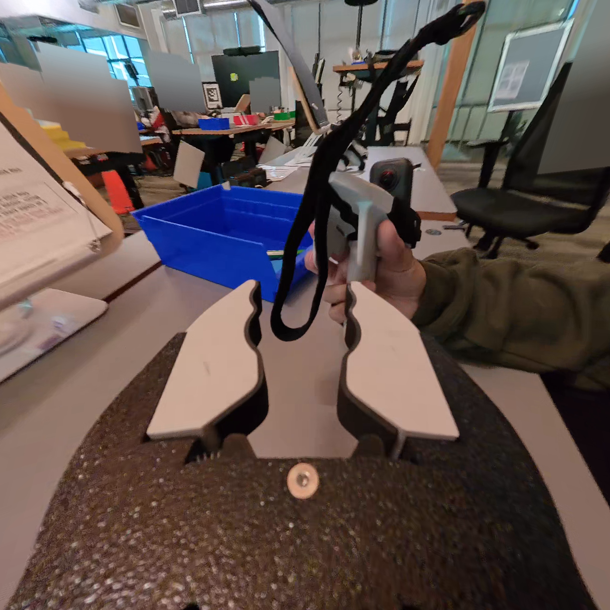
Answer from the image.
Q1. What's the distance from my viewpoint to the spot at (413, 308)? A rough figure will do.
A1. 27 centimeters

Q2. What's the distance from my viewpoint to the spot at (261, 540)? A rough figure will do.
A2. 4 centimeters

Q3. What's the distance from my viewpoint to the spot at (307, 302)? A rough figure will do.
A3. 39 centimeters

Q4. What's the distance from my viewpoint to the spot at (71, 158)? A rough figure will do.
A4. 143 centimeters

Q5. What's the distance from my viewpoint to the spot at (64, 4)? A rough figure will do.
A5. 463 centimeters

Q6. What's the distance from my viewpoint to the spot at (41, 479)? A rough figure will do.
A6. 21 centimeters

